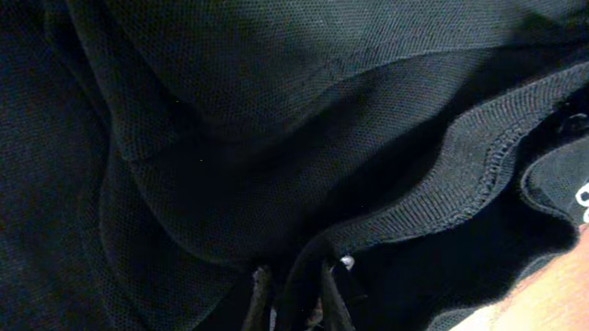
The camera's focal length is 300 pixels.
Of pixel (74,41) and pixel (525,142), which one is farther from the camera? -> pixel (525,142)
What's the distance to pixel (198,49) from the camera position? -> 3.0 inches
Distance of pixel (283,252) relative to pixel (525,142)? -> 3.6 inches
